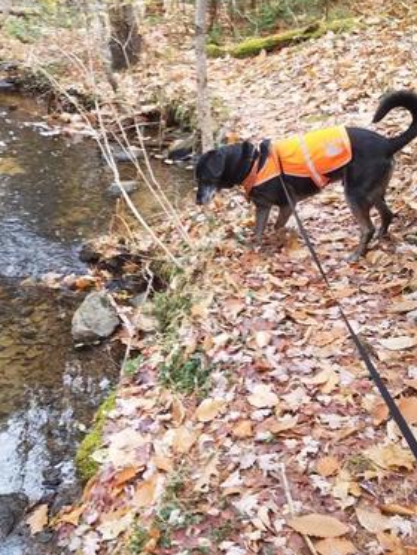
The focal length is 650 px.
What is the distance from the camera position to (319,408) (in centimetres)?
412

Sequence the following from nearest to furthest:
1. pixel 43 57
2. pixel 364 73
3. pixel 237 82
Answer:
pixel 364 73 < pixel 237 82 < pixel 43 57

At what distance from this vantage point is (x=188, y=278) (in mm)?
6240

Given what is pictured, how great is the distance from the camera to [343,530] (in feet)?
10.7

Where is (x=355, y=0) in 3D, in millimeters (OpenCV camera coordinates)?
(3075, -5828, 13595)

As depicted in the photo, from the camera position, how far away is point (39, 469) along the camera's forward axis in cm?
492

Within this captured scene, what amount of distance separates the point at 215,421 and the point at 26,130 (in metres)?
9.42

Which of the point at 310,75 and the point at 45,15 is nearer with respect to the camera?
the point at 310,75

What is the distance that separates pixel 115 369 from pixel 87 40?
784cm

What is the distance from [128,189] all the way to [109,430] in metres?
5.09

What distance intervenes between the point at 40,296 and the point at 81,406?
6.25ft

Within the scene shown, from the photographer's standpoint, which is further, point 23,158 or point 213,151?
point 23,158

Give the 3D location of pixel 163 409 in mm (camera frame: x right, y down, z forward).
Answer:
(-334, 958, 4771)

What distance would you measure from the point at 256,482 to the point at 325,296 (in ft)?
6.67

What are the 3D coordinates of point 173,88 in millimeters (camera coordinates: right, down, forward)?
(-635, -3416, 11583)

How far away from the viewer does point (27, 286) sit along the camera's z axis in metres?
7.26

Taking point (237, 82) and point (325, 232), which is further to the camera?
point (237, 82)

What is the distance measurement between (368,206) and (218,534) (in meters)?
3.06

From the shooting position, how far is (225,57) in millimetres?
13547

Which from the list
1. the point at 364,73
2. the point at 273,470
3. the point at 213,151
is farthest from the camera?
the point at 364,73

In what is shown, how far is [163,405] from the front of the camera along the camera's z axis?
4.81 m

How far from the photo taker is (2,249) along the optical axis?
804 centimetres

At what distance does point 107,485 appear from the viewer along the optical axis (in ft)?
14.0
